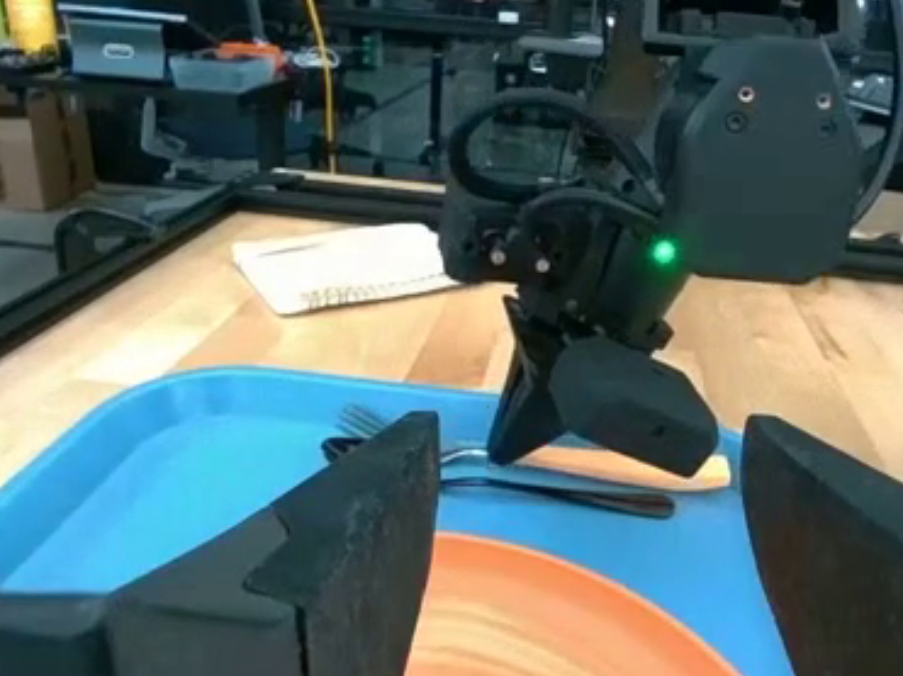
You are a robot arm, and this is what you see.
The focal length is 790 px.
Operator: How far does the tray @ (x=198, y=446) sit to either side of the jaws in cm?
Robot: 17.6 cm left.
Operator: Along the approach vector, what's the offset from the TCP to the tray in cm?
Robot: 26.3 cm.
